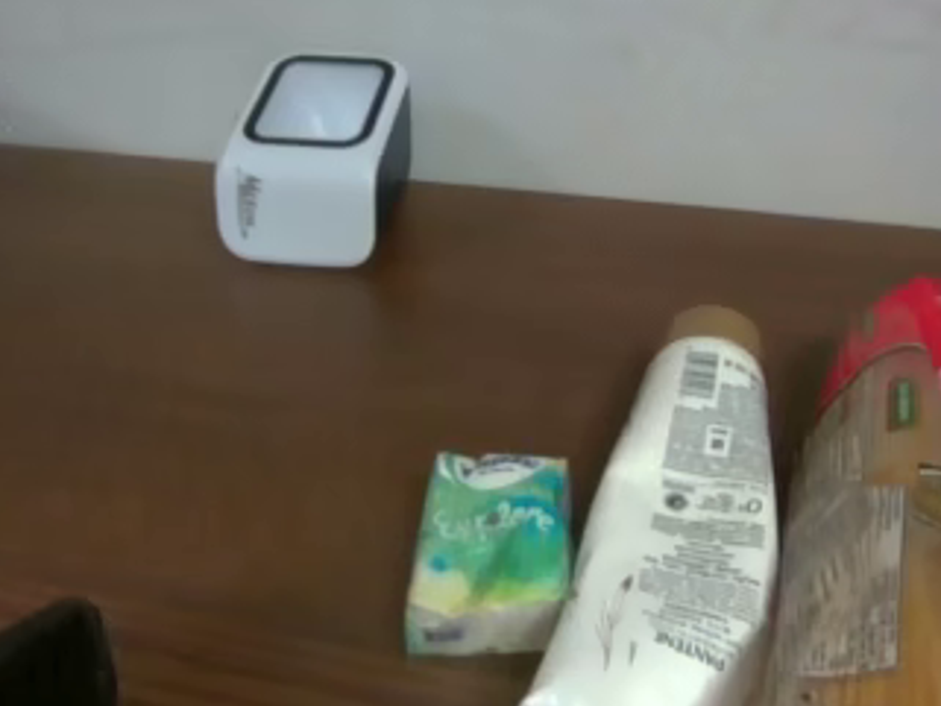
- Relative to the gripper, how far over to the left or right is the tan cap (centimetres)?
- 5.4 centimeters to the right
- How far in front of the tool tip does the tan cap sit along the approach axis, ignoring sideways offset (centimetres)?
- Approximately 28.6 centimeters
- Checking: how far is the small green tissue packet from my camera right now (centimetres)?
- Approximately 30.9 centimeters
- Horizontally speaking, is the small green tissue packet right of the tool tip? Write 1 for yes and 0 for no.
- 0
